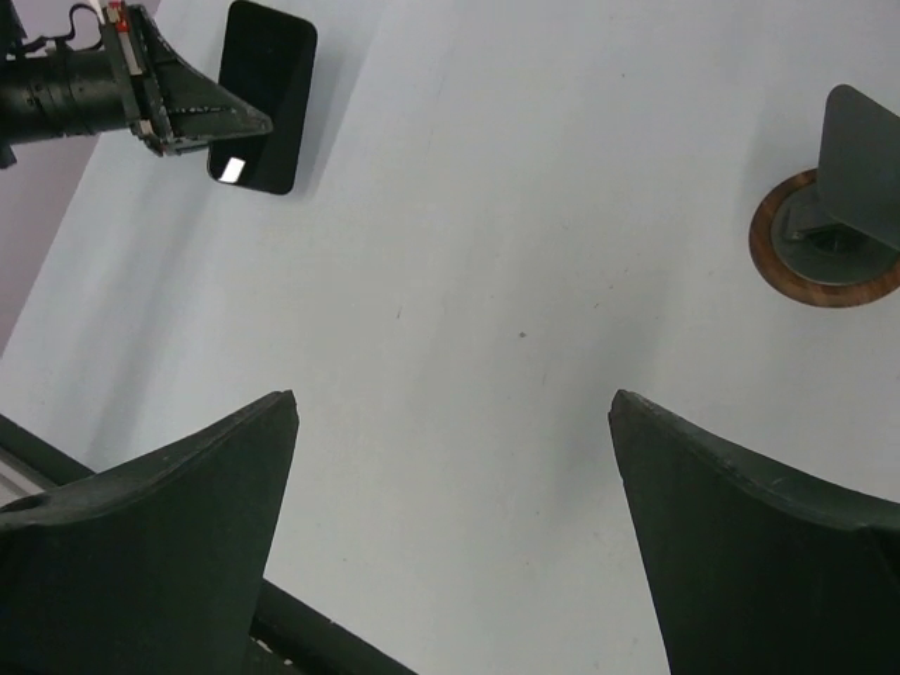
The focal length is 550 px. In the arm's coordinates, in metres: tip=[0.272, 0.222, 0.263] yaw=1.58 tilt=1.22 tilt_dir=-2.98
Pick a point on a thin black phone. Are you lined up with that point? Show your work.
Thin black phone: pixel (270, 45)
Where the gripper would land if lowered straight down: (593, 467)
Gap right in the picture: about -0.224 m
Gap up in the picture: about 0.343 m
Picture right, in the arm's axes = (cos(yaw), sin(yaw)) = (cos(1.58), sin(1.58)) = (-0.009, 1.000)
Picture up, in the arm's axes = (-sin(yaw), cos(yaw)) = (-1.000, -0.009)
Move = gap right * picture right + gap up * picture up = -0.224 * (-0.009, 1.000) + 0.343 * (-1.000, -0.009) = (-0.341, -0.227) m
Target = tip + move = (0.272, 0.222) + (-0.341, -0.227) = (-0.069, -0.005) m
Length of the move = sqrt((-0.341)^2 + (-0.227)^2) = 0.410 m
Lined up (within 0.02 m)? 0.410 >= 0.02, so no
